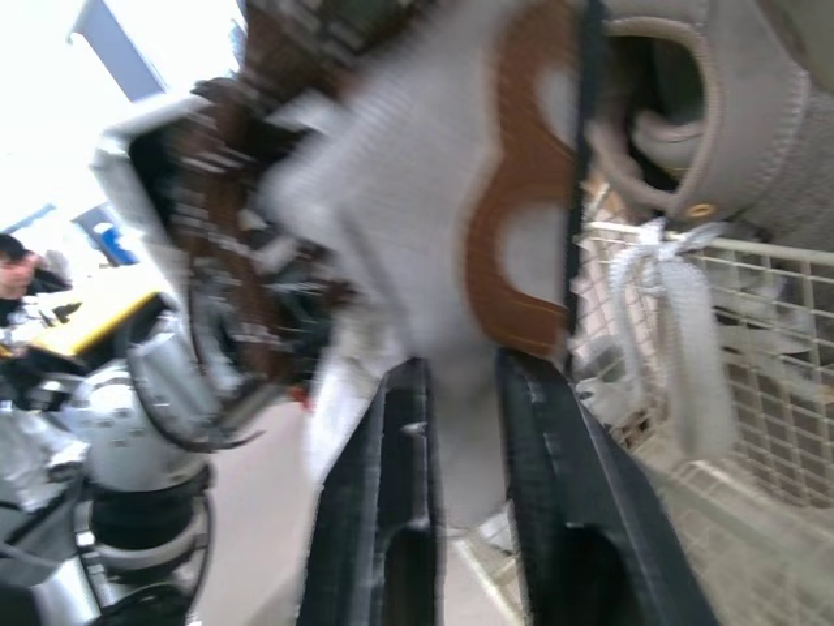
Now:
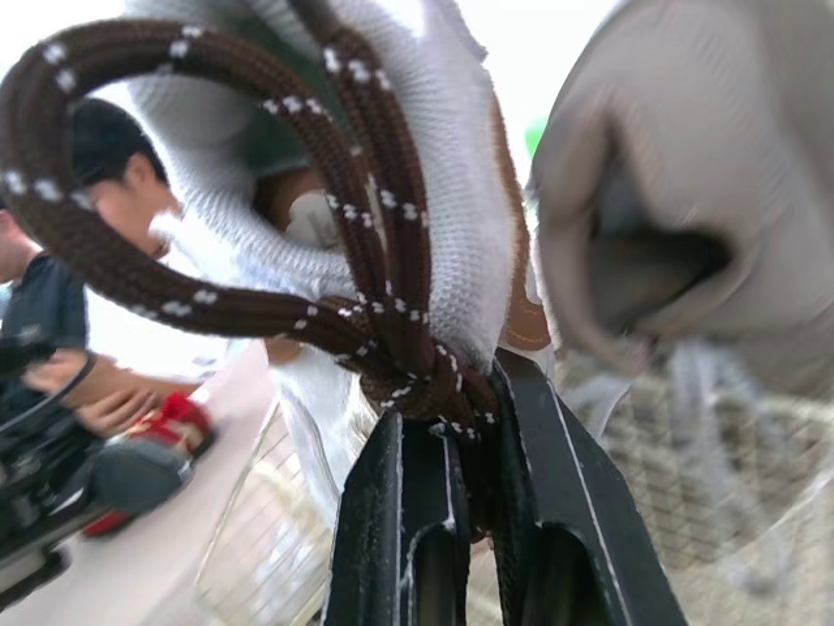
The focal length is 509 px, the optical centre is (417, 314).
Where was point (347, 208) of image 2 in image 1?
moved
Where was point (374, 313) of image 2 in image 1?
moved
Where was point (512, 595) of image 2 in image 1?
on the gripper
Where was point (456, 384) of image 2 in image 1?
moved
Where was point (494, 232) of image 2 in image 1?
moved
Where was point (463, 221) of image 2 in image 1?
moved
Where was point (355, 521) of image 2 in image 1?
on the gripper
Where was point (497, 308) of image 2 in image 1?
moved
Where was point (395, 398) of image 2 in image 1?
moved
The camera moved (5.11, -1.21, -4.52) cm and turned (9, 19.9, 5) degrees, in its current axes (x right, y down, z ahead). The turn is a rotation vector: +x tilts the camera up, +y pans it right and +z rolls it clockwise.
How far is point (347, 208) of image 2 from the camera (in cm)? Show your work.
Same point in image 1: it moved, so can't triangulate
Depth ~ 5.9 cm
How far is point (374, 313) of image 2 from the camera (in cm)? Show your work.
Same point in image 1: it moved, so can't triangulate
Depth ~ 6.1 cm
